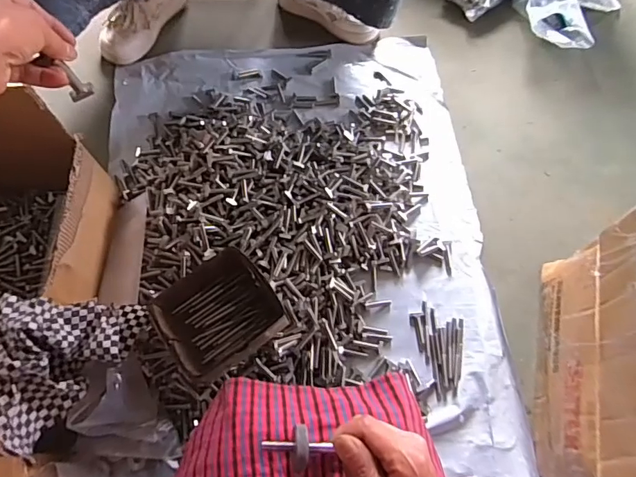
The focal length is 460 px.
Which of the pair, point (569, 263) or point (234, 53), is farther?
point (234, 53)

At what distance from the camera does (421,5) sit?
1.137 metres

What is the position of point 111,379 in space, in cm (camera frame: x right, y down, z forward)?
(-27.0, 18.2, 59.5)

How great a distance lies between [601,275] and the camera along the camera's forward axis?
0.665 metres

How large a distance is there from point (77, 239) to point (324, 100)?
572 mm

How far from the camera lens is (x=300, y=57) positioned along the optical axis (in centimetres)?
103.7

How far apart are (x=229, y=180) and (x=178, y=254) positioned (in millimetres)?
160

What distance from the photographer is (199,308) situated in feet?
2.290

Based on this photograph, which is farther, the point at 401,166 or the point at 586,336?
the point at 401,166

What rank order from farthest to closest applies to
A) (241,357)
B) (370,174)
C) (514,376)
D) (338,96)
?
(338,96) → (370,174) → (514,376) → (241,357)

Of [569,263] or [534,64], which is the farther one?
[534,64]

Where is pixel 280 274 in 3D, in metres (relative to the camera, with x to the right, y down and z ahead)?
(-0.063, 0.059, 0.751)

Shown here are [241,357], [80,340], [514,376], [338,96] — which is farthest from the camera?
[338,96]

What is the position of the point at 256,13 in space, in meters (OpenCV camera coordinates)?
(-0.152, -0.556, 1.095)

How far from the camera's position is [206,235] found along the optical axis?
760 mm

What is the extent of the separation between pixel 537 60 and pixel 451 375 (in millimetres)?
782

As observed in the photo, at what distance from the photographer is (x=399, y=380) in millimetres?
461

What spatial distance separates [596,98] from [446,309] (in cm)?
63.6

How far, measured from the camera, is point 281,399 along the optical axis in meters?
0.441

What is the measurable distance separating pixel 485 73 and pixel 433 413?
2.462 feet

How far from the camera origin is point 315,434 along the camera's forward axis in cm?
41.0

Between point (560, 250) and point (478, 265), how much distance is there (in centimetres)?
15.3

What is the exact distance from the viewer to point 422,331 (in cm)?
79.7
